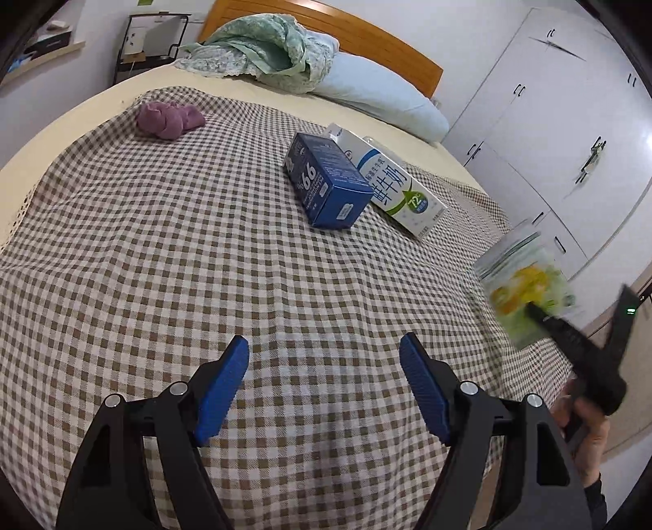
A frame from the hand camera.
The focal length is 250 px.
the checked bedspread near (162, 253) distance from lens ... 17.7 cm
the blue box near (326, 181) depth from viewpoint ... 24.2 cm
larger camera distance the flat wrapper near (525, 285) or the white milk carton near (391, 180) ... The white milk carton
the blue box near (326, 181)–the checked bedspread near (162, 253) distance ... 16.8 cm
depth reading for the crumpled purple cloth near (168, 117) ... 24.1 cm
